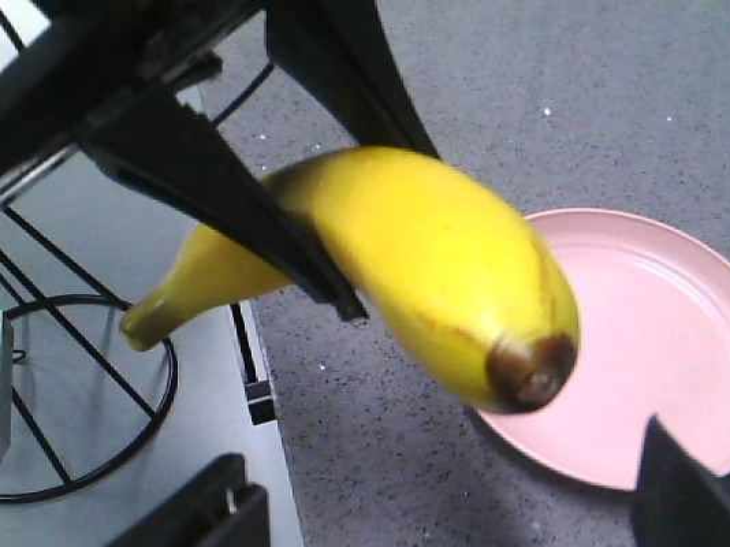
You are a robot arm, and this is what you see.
is the plate at pixel 681,345 closer to the camera than the banana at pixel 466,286 or farther? one word please -> farther
quick one: does the plate at pixel 681,345 move right or left to get to the banana? -> left
